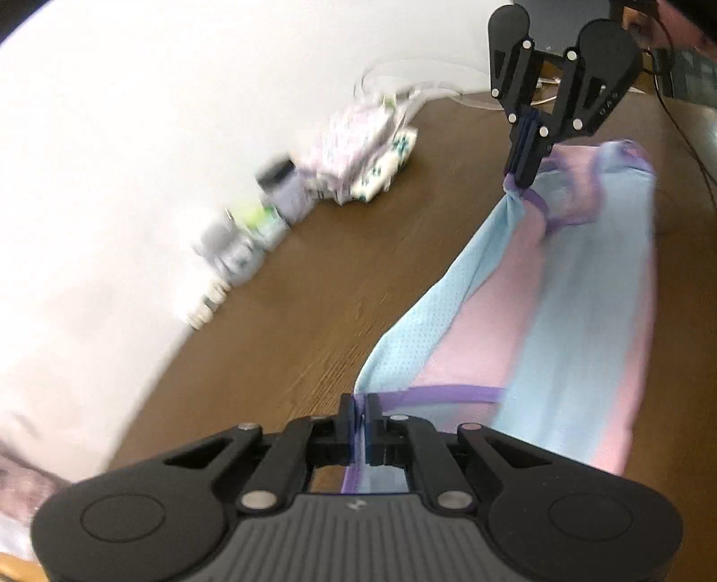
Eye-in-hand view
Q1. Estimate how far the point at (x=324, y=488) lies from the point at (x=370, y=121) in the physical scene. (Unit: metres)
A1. 0.475 m.

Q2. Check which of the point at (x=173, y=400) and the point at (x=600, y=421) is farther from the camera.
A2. The point at (x=173, y=400).

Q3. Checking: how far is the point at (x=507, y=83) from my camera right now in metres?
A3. 0.183 m.

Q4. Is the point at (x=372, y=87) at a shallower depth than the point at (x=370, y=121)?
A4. No.

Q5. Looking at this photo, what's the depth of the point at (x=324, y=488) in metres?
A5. 0.250 m.

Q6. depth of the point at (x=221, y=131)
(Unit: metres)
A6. 0.500 m.

